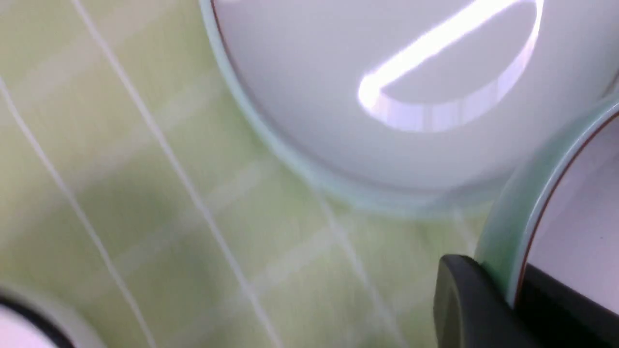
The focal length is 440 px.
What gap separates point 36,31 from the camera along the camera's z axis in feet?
0.57

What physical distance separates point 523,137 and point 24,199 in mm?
201

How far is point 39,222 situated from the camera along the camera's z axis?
18.2 centimetres

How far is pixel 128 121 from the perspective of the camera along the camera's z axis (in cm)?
17.9

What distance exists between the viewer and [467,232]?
18.4cm

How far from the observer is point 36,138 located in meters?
0.18

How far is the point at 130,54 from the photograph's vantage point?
6.92 inches

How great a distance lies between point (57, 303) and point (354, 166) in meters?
0.14

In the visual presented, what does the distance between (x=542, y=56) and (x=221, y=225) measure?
0.471ft

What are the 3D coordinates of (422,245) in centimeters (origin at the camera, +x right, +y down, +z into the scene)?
(4.7, 2.8, 18.4)

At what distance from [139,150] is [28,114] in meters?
0.05

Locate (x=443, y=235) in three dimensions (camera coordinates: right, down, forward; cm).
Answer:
(5.5, 2.3, 18.4)

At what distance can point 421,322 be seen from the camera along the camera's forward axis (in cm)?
18.6

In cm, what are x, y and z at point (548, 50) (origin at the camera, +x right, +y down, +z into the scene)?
(9.1, -4.9, 16.8)

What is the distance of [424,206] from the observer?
0.18 metres

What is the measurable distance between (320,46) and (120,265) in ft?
0.40

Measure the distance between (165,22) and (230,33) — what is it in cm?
3.4

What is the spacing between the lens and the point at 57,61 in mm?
176
